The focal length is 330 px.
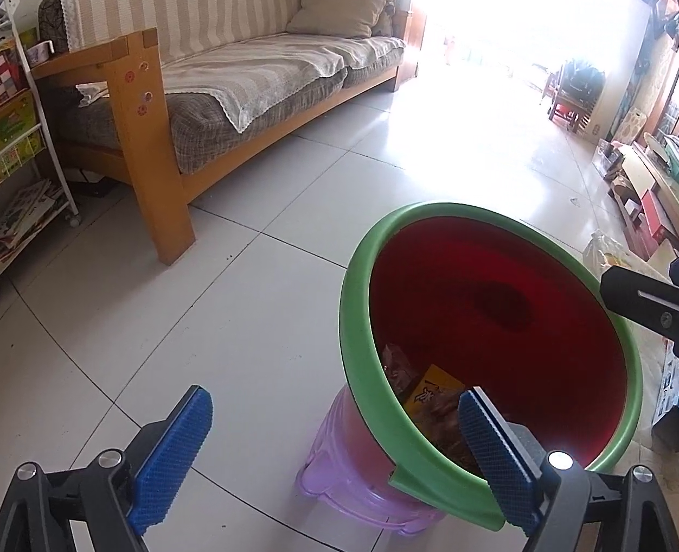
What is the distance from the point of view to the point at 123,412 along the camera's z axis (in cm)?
54.4

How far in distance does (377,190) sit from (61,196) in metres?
1.113

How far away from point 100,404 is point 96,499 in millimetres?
712

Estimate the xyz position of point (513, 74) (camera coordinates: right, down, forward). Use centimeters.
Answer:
(237.4, -283.0, 352.3)

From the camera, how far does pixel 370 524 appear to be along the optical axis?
0.468 metres

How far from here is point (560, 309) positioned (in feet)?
0.907

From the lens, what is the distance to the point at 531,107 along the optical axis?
2.523 meters

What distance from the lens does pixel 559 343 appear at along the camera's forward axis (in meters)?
0.279

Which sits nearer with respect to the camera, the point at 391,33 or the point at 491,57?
the point at 391,33

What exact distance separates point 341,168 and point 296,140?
28.0 cm

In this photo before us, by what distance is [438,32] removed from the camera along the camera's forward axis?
252.0 cm

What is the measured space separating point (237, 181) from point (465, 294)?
0.955 metres

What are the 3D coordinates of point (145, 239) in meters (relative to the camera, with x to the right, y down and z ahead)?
(-0.574, -0.119, 0.870)

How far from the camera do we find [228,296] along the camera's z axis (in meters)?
0.767

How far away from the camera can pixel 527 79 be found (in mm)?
3429

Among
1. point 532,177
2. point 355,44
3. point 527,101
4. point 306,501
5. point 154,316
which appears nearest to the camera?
point 306,501

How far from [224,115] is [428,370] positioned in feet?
2.310

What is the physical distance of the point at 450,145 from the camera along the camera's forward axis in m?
1.478

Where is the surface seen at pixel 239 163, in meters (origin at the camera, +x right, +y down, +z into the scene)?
(-0.289, -0.333, 0.911)

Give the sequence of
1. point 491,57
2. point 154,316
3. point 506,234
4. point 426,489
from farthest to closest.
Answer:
point 491,57
point 154,316
point 506,234
point 426,489

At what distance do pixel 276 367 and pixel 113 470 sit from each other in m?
0.625

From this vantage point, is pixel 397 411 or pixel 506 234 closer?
pixel 397 411

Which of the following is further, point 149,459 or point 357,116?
point 357,116
